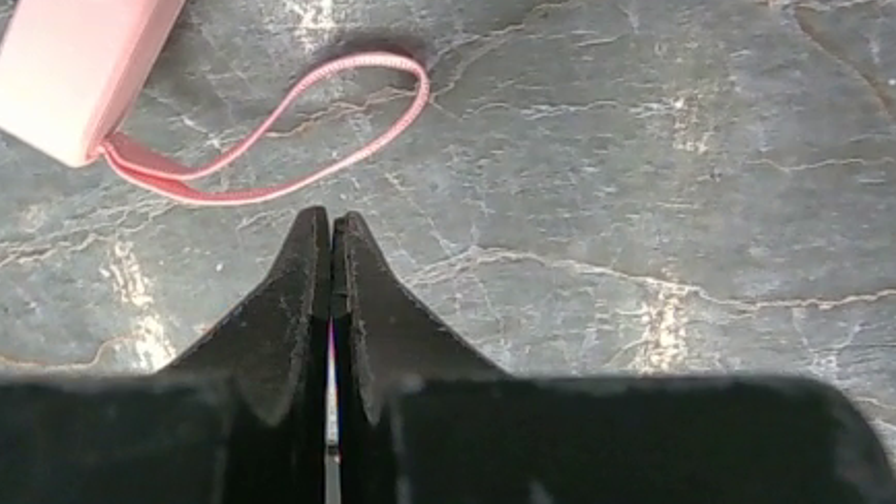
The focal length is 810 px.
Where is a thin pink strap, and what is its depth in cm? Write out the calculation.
Pixel: (143, 166)
Edge pixels: (138, 185), (427, 87)
Size in the image = √((427 − 138)² + (185 − 87)²) = 305 px
Actual size ≈ 7.2 cm
Distance from the camera = focal length × actual size ÷ size in the image = 810 × 7.2 ÷ 305 = 19.1 cm
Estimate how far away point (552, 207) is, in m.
0.179
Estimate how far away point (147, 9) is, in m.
0.149
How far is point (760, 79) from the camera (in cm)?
15.4
